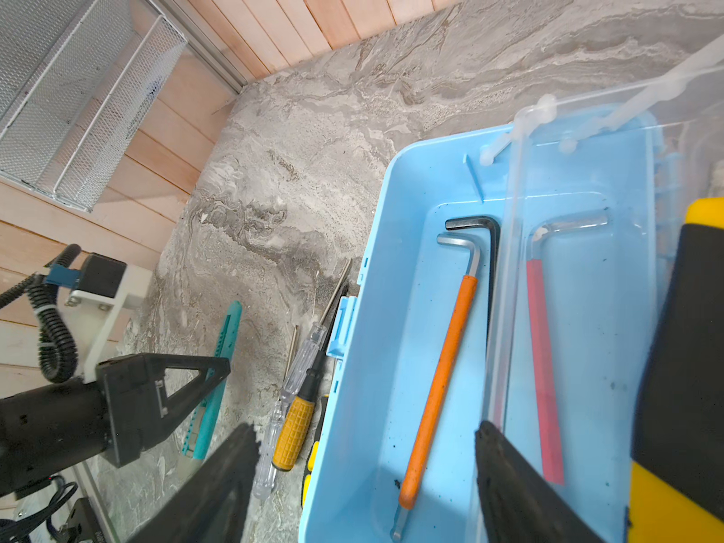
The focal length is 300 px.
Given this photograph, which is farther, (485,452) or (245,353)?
(245,353)

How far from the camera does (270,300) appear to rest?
368 mm

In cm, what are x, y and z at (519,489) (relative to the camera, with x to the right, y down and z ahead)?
(3.6, 4.7, 7.0)

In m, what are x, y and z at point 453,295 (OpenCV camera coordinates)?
(0.074, 0.018, 0.246)

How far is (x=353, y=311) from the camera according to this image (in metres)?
0.209

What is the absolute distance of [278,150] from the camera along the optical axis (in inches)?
19.09

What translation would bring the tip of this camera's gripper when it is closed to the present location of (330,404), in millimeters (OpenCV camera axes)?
(-19, 30, 99)

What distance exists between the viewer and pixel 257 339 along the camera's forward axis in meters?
0.356

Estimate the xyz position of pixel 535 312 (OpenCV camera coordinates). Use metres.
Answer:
(0.117, 0.026, 0.205)

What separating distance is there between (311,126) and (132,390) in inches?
14.95

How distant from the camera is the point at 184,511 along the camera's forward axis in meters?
0.062

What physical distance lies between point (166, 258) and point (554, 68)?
635 mm

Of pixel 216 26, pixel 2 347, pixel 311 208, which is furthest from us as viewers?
pixel 216 26

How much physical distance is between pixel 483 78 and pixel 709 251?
268 mm

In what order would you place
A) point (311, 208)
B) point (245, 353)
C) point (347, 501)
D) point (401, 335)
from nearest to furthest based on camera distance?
point (347, 501) → point (401, 335) → point (245, 353) → point (311, 208)

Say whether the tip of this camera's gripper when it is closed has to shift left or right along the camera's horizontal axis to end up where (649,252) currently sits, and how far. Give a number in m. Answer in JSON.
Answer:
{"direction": "right", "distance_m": 0.127}

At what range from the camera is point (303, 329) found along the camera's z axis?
0.325 meters

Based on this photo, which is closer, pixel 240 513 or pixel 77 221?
pixel 240 513

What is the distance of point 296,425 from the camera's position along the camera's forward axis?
0.266 metres

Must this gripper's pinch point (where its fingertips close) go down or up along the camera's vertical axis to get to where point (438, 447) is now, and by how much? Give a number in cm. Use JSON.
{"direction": "down", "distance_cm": 6.7}

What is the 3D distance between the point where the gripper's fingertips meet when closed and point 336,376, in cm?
10.6

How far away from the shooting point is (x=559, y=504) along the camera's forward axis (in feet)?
0.210

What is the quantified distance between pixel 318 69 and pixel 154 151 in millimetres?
381

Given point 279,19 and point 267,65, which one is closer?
point 279,19

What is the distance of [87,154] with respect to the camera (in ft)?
1.492

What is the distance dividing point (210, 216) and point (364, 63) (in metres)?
0.344
